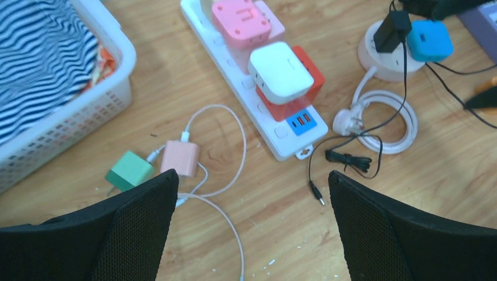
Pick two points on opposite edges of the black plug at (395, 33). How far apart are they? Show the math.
Physical span ≈ 4.2 cm
Opposite edges: (381, 24), (405, 40)
Span in pixels = √((405 − 381)² + (40 − 24)²) = 29 px
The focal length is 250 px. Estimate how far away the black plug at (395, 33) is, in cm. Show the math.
Depth = focal length × physical span ÷ span in pixels = 250 × 4.2 ÷ 29 = 36.2 cm
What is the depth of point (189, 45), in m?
0.408
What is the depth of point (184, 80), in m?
0.386
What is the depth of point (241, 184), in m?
0.338
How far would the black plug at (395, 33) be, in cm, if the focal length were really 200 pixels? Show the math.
Depth = focal length × physical span ÷ span in pixels = 200 × 4.2 ÷ 29 = 29.0 cm
